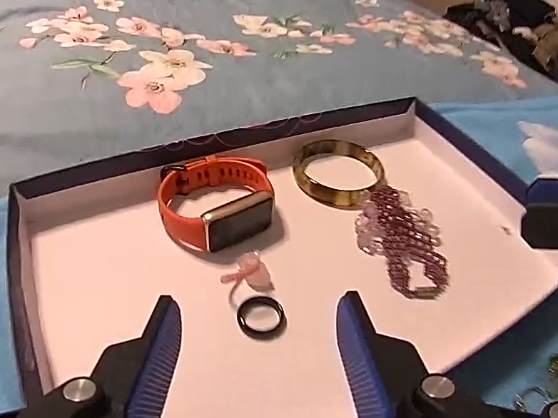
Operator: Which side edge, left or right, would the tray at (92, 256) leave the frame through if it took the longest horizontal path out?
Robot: right
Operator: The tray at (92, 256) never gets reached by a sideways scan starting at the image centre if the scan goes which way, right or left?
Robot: right
